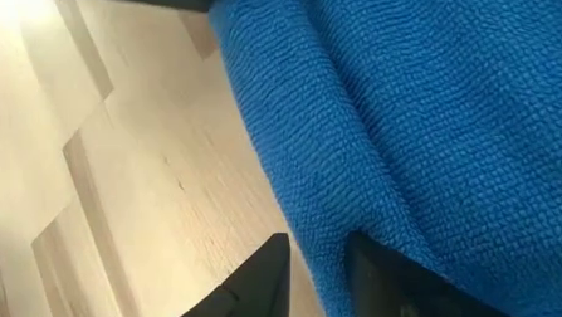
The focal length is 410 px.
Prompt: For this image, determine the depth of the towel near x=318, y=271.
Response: approximately 10.8 centimeters

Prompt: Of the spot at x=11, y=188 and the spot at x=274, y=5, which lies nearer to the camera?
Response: the spot at x=274, y=5

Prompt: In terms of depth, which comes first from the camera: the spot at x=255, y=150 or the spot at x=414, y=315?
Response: the spot at x=414, y=315

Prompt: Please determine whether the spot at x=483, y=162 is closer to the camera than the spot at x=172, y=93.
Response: yes

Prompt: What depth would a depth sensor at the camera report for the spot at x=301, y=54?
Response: approximately 11.7 centimeters

